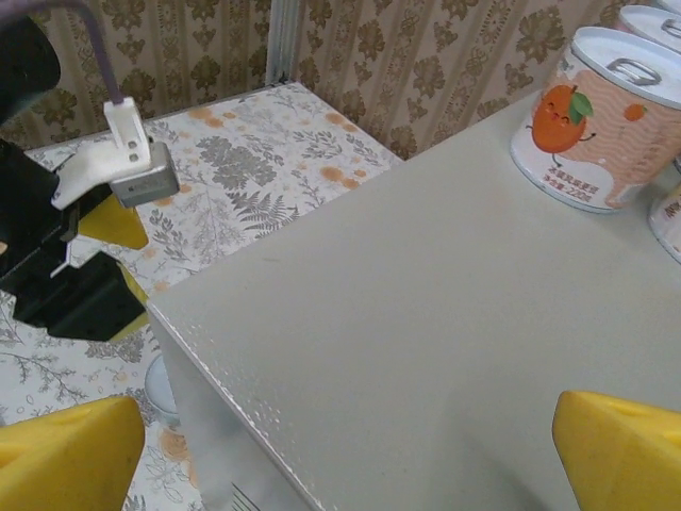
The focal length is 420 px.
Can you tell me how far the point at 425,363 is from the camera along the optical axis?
0.137 meters

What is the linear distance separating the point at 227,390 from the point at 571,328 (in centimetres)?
13.0

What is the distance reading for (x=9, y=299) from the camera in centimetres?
47.7

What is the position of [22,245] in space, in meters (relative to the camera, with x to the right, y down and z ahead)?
(-0.203, -0.006, 0.259)

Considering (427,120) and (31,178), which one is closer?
(31,178)

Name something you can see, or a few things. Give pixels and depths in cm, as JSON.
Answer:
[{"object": "orange-label can", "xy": [591, 117], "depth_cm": 18.8}]

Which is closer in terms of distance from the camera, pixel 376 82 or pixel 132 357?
pixel 132 357

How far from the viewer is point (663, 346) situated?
16.5cm

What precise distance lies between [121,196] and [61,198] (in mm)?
36

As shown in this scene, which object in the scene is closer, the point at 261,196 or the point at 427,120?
the point at 261,196

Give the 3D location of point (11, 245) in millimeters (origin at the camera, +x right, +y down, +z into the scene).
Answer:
(-210, -6, 260)

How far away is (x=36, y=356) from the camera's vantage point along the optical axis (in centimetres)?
44.4

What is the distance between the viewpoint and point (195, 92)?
0.856 metres

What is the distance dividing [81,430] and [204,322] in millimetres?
57

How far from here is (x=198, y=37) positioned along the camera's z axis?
783mm

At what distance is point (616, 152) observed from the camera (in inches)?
7.50

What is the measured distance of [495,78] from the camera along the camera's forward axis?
25.25 inches

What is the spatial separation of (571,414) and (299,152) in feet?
2.379
